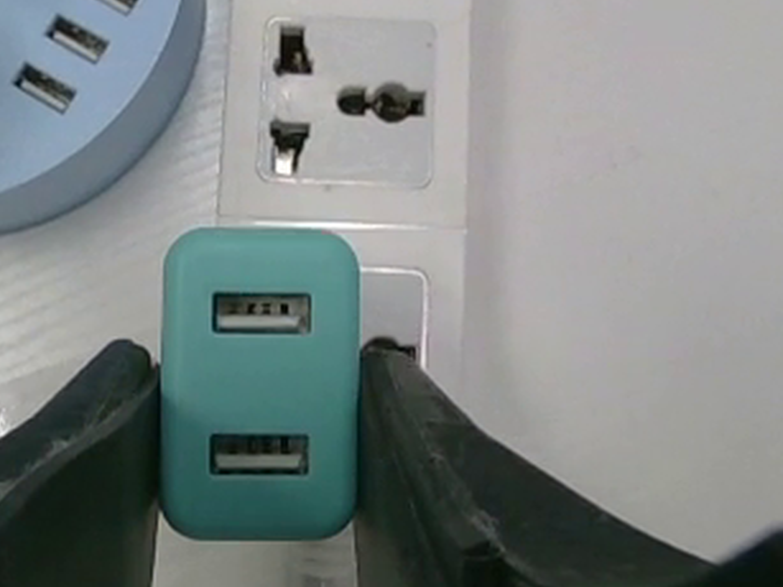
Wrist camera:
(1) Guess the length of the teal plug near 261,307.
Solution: 4 centimeters
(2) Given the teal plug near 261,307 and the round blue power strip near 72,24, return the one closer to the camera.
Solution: the teal plug
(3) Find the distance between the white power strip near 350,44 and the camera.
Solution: 20 centimeters
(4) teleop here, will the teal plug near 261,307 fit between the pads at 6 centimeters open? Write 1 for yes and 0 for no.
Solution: 1
